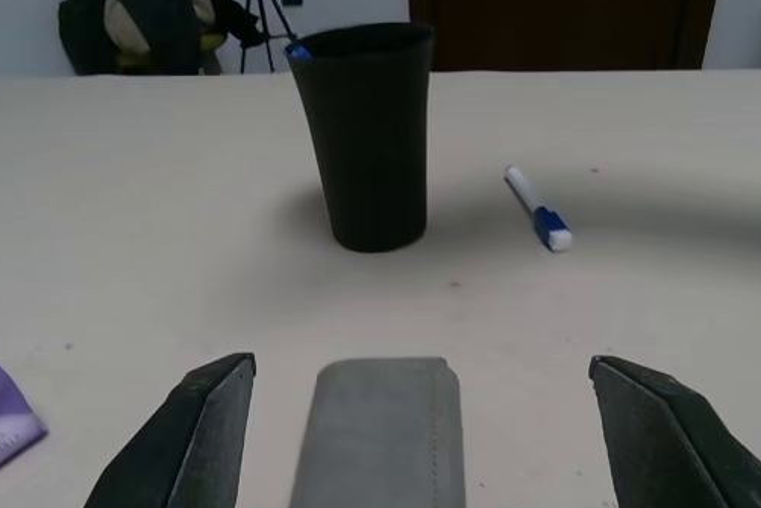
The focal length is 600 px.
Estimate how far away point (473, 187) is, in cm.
43.5
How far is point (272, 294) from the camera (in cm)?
34.6
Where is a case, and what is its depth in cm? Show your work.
Pixel: (379, 490)
Edges: (296, 475), (465, 492)
Span in pixels = √((465 - 296)² + (492 - 475)²) = 170 px
Real span ≈ 5.9 cm
Distance from the camera = focal length × real span / span in pixels = 600 × 5.9 / 170 = 20.8 cm
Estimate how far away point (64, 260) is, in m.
0.41
